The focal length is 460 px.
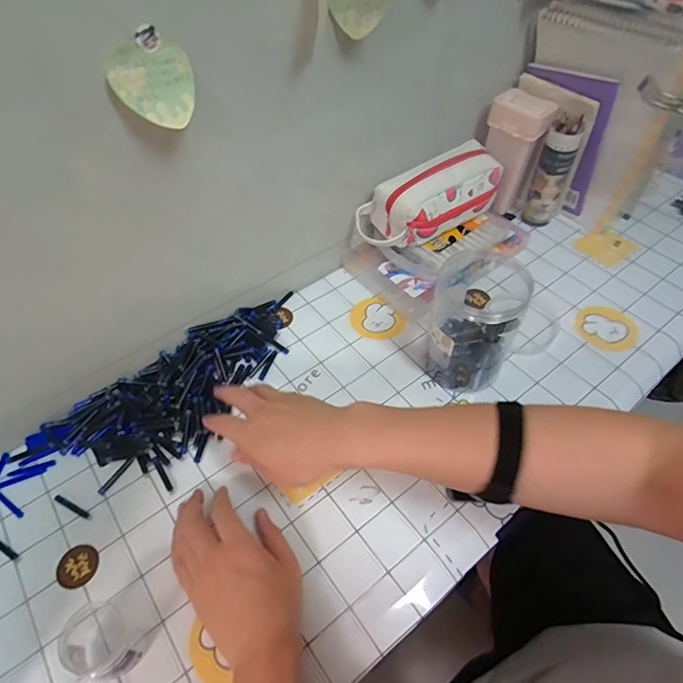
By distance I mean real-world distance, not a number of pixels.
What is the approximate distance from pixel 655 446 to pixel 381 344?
1.163ft

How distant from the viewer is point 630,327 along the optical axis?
64.5 cm

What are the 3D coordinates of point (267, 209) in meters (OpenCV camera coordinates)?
(-0.099, -0.177, 0.616)

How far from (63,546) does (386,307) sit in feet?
1.573

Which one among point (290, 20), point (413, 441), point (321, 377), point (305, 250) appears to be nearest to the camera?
point (413, 441)

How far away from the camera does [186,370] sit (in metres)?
0.578

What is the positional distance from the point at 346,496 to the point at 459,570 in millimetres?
133

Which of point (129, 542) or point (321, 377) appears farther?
point (321, 377)

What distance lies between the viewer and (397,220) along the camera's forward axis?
0.659m

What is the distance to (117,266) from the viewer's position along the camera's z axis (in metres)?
0.561

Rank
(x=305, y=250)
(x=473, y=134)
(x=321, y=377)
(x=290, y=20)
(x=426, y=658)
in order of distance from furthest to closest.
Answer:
(x=426, y=658) > (x=473, y=134) > (x=305, y=250) > (x=321, y=377) > (x=290, y=20)

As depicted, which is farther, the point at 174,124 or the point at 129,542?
the point at 129,542

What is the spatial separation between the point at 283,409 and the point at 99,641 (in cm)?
26.5

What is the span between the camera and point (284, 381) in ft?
1.958

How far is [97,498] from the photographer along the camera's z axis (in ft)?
1.645

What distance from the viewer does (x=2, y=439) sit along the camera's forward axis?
54.6cm

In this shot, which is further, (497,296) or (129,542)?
(497,296)

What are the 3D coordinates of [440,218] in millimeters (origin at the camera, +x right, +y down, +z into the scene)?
(137, -172, 638)

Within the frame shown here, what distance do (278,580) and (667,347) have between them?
0.585 meters

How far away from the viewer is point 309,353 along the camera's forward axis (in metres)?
0.622

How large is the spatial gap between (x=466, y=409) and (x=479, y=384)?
0.203m

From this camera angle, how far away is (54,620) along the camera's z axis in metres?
0.429

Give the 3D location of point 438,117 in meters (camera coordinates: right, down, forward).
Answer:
(0.146, -0.336, 0.686)
